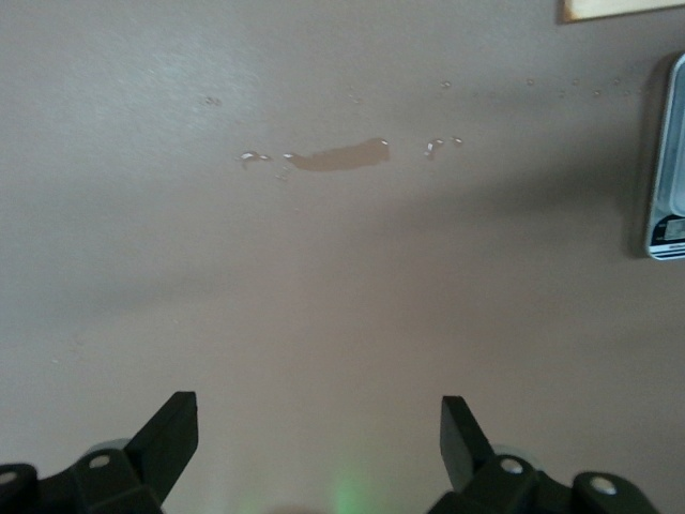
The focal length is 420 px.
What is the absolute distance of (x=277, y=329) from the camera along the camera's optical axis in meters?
0.490

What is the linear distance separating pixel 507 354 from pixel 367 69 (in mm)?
363

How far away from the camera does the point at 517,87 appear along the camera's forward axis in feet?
1.279

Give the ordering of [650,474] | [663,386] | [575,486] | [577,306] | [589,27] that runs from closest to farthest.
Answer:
[575,486] → [589,27] → [577,306] → [663,386] → [650,474]

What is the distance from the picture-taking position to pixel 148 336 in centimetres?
49.3

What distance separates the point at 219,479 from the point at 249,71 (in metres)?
0.532

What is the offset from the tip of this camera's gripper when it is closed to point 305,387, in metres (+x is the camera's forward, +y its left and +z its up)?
(0.357, 0.040, -0.095)

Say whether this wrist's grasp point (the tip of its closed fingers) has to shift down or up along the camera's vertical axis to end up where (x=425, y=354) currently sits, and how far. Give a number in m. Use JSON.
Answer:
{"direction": "down", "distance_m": 0.051}

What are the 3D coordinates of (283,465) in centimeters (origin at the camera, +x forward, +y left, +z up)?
(57.2, 8.7, -28.2)

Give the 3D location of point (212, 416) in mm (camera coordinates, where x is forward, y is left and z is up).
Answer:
(539, 174, -201)

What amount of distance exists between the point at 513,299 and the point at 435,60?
0.889 ft

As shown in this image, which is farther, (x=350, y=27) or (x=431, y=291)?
(x=431, y=291)

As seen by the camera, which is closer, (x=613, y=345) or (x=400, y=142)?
(x=400, y=142)

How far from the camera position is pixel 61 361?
0.506 meters

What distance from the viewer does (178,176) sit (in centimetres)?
42.1

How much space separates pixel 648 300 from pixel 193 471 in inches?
24.63

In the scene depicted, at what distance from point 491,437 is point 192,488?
1.404 feet

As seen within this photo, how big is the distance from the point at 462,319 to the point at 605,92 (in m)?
0.271

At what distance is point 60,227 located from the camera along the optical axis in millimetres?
441

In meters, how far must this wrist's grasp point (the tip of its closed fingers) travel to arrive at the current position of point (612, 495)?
0.101

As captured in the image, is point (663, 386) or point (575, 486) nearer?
point (575, 486)

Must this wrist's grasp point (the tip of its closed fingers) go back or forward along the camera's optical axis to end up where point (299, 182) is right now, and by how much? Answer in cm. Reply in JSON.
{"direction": "forward", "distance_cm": 26.0}

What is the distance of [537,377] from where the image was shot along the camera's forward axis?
517mm

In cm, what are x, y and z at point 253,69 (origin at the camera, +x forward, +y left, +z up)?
(38.4, 8.6, 17.9)

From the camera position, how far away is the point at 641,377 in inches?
20.37

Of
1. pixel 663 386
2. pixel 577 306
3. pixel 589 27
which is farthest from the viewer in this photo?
pixel 663 386

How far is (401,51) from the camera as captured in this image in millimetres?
378
